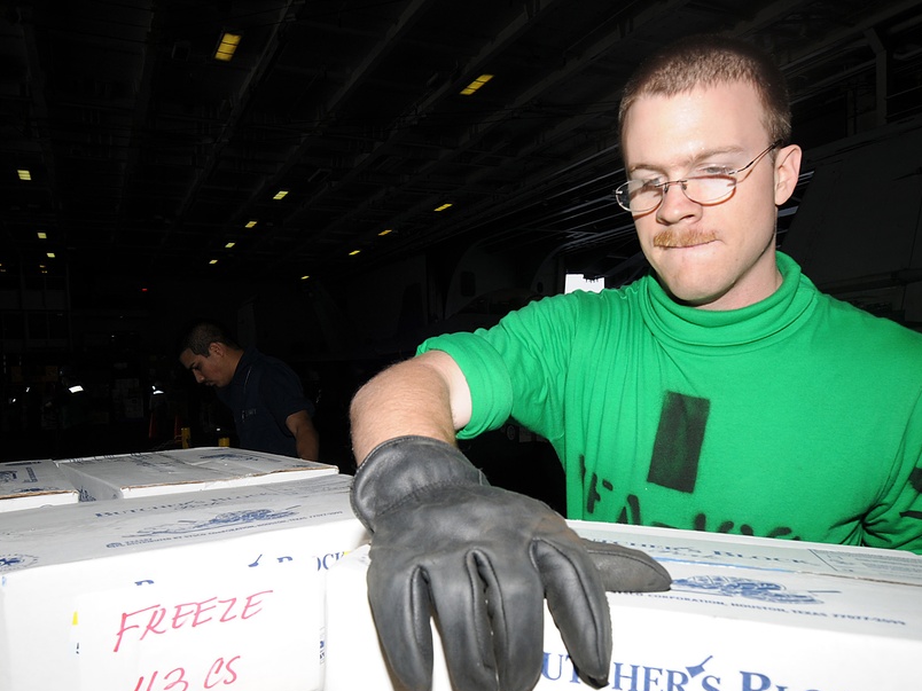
how much deeper in the frame is the white cardboard box seen at 138,615 than the black leather glove seen at 482,574
Say it as you would aloud.
Twelve centimetres.

Is the gap between the camera and the eyeglasses smaller than 100 centimetres?
Yes.

Depth reading at the spot at 579,605? Say it as you would aloud.
Forty-two centimetres.

Please tell me the depth of the spot at 723,56 as seen from the camera. Say it as you would aloud.
Seventy-one centimetres.

camera to the spot at 846,350 distance pls
Say it as you would aloud.
Seventy-five centimetres.

Distance from the white cardboard box seen at 138,615 to the eyeglasses seen at 689,186? Say it as you would aloud.
Fifty-nine centimetres.

Can you tell how far the spot at 834,461 is from the camera? Say it as you would aloud.
Seventy-two centimetres.

In the actual world, the spot at 723,56 is how far from the black leather glove seen at 482,574? Say it as you would aloud.
Fifty-six centimetres.

